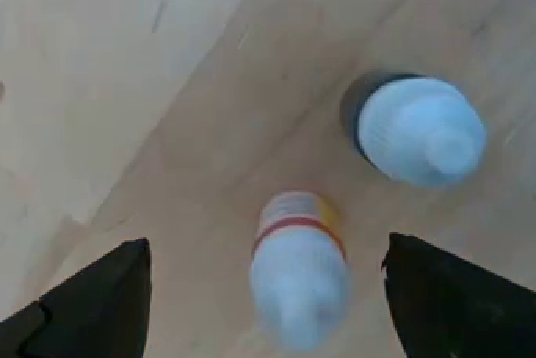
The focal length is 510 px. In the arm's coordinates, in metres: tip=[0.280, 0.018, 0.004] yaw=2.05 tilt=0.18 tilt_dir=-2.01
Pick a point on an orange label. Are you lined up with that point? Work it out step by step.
Orange label: pixel (322, 212)
Spot straight below the gripper: (264, 249)
Error right in the picture ≈ 0.011 m
Error up in the picture ≈ 0.009 m
Picture right, in the arm's axes = (cos(yaw), sin(yaw)) = (cos(2.05), sin(2.05)) = (-0.461, 0.887)
Picture up, in the arm's axes = (-sin(yaw), cos(yaw)) = (-0.887, -0.461)
Move = error right · picture right + error up · picture up = 0.011 · (-0.461, 0.887) + 0.009 · (-0.887, -0.461) = (-0.013, 0.006) m
New position = tip + move = (0.280, 0.018) + (-0.013, 0.006) = (0.267, 0.024) m
Distance to move = √((-0.013)² + 0.006²) = 0.014 m
Lined up (within 0.02 m)? 0.014 < 0.02, so yes
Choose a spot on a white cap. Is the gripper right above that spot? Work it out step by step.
White cap: pixel (420, 129)
Spot straight below the gripper: (264, 249)
Error right in the picture ≈ 0.022 m
Error up in the picture ≈ 0.031 m
Picture right, in the arm's axes = (cos(yaw), sin(yaw)) = (cos(2.05), sin(2.05)) = (-0.461, 0.887)
Picture up, in the arm's axes = (-sin(yaw), cos(yaw)) = (-0.887, -0.461)
Move = error right · picture right + error up · picture up = 0.022 · (-0.461, 0.887) + 0.031 · (-0.887, -0.461) = (-0.038, 0.005) m
New position = tip + move = (0.280, 0.018) + (-0.038, 0.005) = (0.242, 0.023) m
Distance to move = √((-0.038)² + 0.005²) = 0.038 m
Lined up (within 0.02 m)? 0.038 ≥ 0.02, so no
